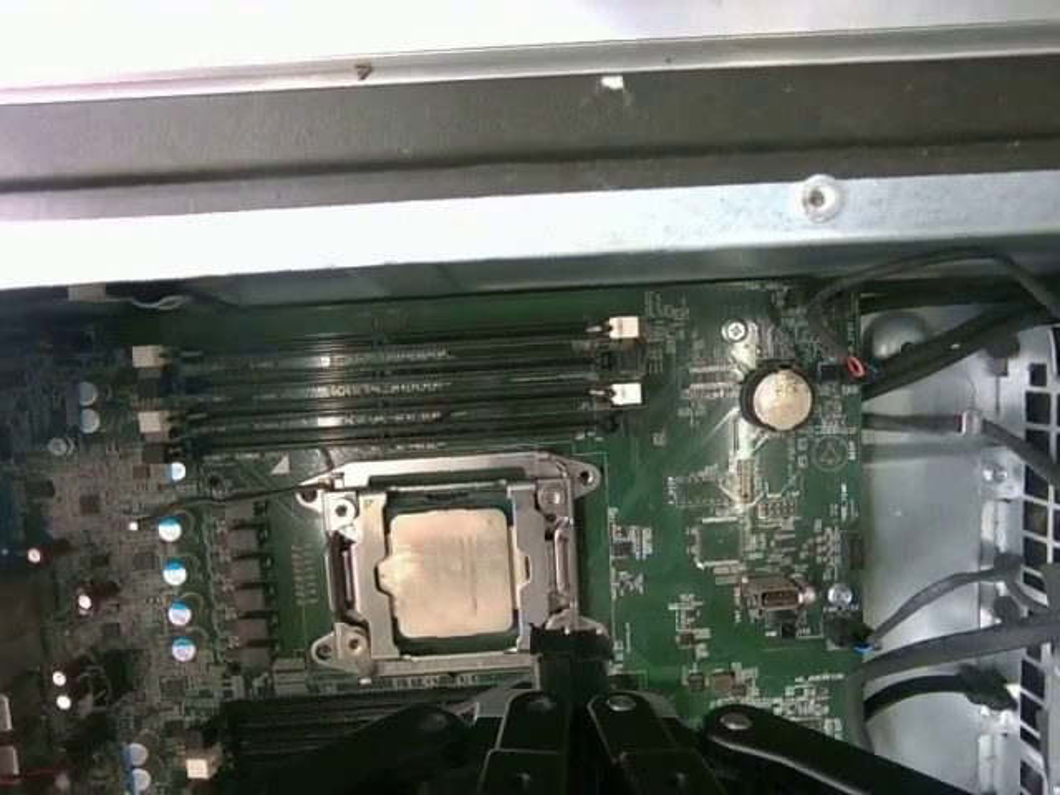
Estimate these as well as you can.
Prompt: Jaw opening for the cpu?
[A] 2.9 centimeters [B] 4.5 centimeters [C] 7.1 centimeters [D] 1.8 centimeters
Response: B

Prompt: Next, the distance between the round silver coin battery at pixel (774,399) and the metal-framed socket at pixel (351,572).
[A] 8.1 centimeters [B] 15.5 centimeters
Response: B

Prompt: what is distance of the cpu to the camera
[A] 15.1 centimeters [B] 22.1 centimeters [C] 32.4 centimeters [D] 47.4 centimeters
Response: B

